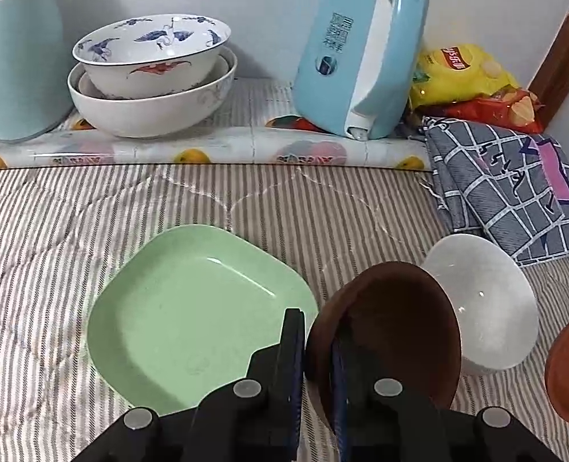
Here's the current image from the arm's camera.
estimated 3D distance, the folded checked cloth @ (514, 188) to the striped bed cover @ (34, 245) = 52.8 cm
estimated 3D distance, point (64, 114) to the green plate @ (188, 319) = 32.4 cm
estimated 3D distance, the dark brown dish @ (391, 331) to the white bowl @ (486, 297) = 20.4 cm
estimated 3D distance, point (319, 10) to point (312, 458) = 43.6 cm
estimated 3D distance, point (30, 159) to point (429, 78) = 50.4 cm
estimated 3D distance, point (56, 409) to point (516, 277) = 39.2 cm
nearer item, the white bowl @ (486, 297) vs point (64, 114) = the white bowl @ (486, 297)
